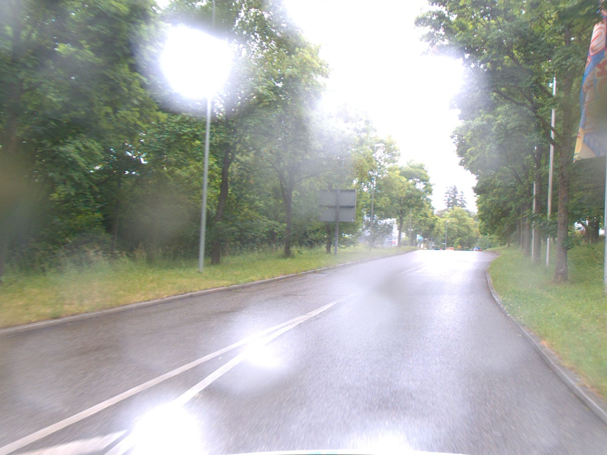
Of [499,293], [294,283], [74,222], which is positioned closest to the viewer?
[499,293]

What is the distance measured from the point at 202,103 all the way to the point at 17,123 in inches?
377

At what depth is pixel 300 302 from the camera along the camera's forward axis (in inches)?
557

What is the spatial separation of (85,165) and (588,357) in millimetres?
16532

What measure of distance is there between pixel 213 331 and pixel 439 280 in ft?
44.3

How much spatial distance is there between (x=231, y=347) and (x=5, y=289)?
20.6 feet

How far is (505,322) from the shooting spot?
34.2ft

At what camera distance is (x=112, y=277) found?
1623 cm

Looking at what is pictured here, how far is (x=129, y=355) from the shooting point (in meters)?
7.44

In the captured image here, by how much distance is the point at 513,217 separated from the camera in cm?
6524

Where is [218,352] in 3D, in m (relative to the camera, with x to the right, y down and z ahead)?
(-1.04, 1.47, 7.58)

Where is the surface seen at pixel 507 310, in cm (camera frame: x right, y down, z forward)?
(400, 156, 1189)

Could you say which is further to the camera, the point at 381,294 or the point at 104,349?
the point at 381,294

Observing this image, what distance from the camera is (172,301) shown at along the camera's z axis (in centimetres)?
1360

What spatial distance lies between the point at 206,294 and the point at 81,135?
4.58 meters

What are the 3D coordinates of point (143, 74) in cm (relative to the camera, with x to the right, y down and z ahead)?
(-402, -367, 1551)

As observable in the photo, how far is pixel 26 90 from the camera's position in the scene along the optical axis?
13.2 metres

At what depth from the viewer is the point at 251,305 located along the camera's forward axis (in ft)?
42.8

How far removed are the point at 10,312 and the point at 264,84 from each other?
43.6 ft

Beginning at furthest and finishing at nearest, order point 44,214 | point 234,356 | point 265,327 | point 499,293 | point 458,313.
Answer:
point 44,214 > point 499,293 > point 458,313 > point 265,327 > point 234,356

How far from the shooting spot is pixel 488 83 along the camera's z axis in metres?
17.0

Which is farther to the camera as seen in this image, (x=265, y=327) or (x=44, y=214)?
(x=44, y=214)

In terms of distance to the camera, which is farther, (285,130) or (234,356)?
(285,130)
